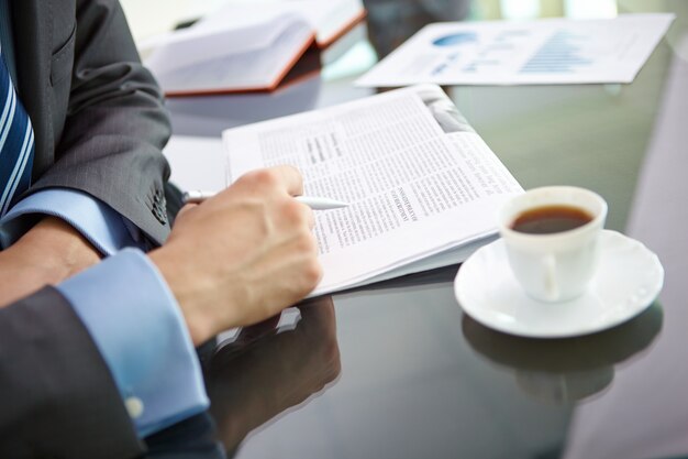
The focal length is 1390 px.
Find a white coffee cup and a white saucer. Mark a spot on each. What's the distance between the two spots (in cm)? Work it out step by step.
White coffee cup: pixel (554, 249), depth ≈ 84.2 cm
White saucer: pixel (573, 316), depth ≈ 85.2 cm
Offset in the image plane ≈ 4.3 cm
Depth offset = 85.2 - 84.2 = 1.0 cm
Straight-line distance = sqrt(offset in the image plane^2 + depth offset^2) = sqrt(4.3^2 + 1.0^2) = 4.4 cm
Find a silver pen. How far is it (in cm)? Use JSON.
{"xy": [306, 200], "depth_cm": 101.3}
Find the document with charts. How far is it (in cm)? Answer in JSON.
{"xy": [523, 53], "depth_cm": 141.4}
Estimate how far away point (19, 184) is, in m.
1.173
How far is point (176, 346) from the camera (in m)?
0.861
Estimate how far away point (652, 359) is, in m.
0.828
